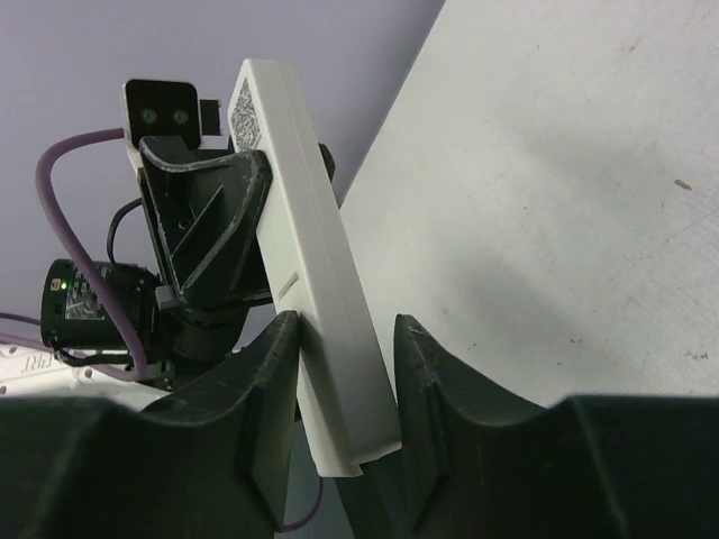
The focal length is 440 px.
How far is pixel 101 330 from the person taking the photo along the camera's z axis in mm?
265

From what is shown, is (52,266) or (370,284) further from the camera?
(370,284)

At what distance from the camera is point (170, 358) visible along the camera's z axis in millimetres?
311

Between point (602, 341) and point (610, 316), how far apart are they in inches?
0.77

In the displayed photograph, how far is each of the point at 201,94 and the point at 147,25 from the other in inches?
3.76

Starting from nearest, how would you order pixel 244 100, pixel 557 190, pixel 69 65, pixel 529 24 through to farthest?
1. pixel 244 100
2. pixel 557 190
3. pixel 529 24
4. pixel 69 65

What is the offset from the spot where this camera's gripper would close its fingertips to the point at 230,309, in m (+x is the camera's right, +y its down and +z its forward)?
(-0.061, 0.002, 0.073)

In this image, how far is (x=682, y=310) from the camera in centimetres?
28.1

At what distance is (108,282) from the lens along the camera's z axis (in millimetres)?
264

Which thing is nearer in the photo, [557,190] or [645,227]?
[645,227]

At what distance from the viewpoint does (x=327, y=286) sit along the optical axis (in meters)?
0.14

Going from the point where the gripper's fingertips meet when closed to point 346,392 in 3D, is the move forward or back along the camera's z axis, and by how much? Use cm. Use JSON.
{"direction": "back", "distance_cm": 2.1}

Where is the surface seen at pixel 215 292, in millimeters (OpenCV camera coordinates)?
(-64, 11, 198)

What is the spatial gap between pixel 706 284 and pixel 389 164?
396 mm

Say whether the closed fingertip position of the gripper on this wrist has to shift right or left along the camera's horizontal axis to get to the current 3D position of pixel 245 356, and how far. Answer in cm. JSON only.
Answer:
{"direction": "left", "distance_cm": 2.3}

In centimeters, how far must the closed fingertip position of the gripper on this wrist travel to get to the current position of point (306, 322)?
1.6

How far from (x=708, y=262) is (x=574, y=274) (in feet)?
0.29

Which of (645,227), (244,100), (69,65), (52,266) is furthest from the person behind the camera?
(69,65)

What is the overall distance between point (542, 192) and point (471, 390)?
34.6cm

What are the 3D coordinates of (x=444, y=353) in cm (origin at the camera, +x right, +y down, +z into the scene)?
(2.0, 2.0, 10.4)

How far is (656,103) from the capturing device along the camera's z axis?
0.32 m

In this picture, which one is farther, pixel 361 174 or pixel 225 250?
pixel 361 174

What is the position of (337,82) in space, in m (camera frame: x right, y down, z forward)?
(-0.028, -0.264, 0.626)

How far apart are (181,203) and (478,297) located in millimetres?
296

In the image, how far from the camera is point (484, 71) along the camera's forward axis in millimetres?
472

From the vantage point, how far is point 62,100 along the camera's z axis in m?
0.53

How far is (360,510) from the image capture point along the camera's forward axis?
50.8cm
